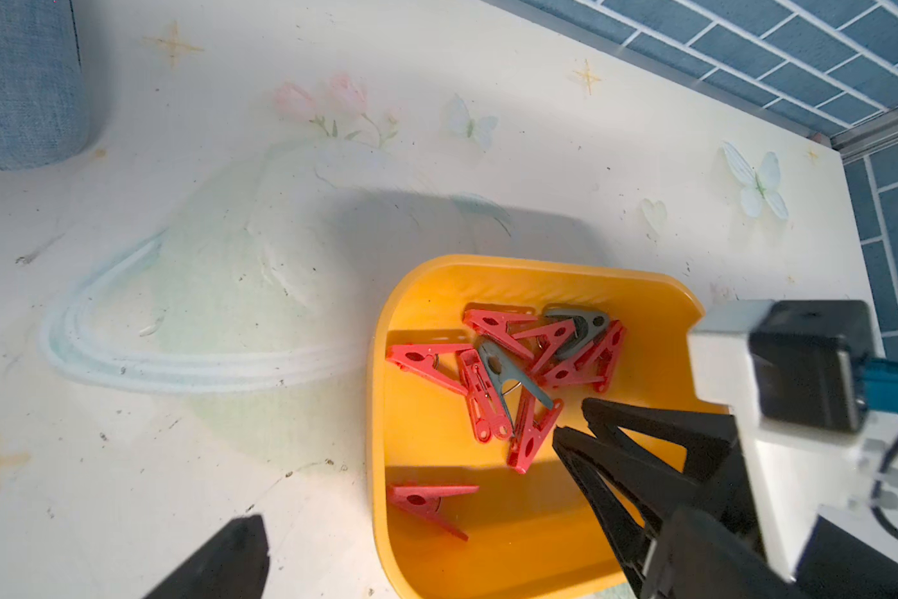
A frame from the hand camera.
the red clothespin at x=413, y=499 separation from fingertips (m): 0.18
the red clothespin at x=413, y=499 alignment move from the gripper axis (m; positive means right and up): [-0.03, -0.14]
